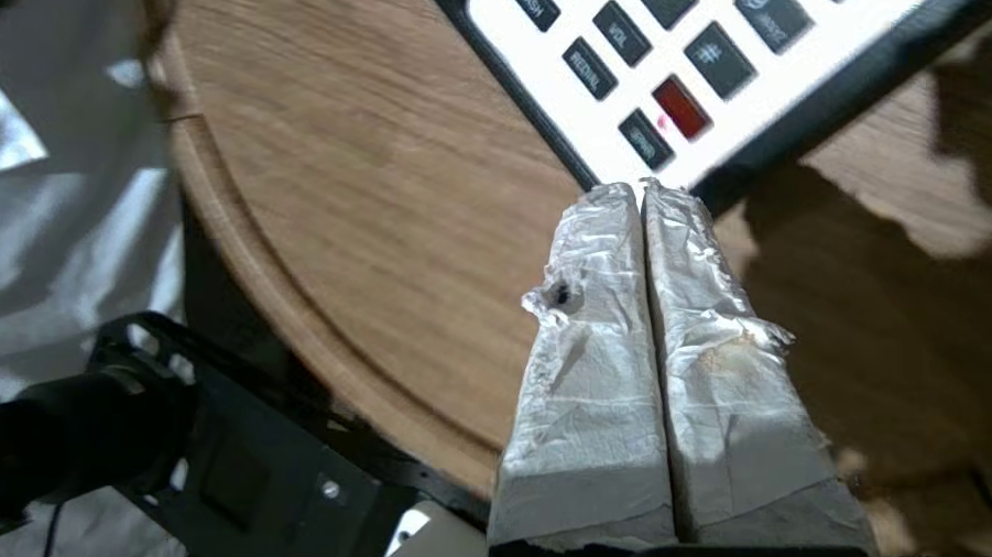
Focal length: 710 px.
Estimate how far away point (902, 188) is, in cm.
17.1
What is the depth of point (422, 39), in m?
0.220
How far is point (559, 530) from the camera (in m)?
0.071
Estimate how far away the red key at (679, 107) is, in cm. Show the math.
Actual size ≈ 1.3 cm
Endpoints: (661, 83), (700, 133)
Size in pixels = √((700 - 661)² + (133 - 83)²) = 63 px
Depth = focal length · actual size / size in pixels = 710 · 1.3 / 63 = 14.7 cm
